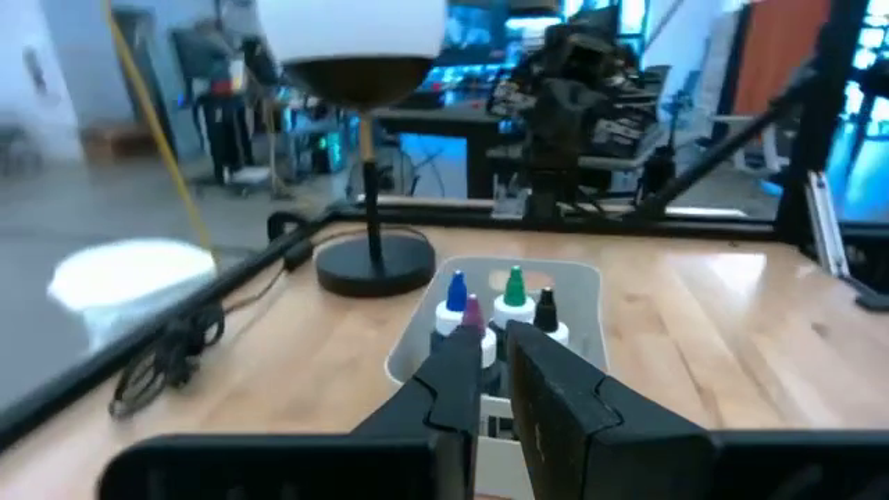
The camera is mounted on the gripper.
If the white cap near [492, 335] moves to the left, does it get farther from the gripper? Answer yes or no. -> no
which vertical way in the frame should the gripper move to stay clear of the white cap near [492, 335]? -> up
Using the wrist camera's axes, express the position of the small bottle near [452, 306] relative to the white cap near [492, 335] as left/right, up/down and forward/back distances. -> left by 2.4 centimetres, then up by 1.5 centimetres, then forward by 2.1 centimetres
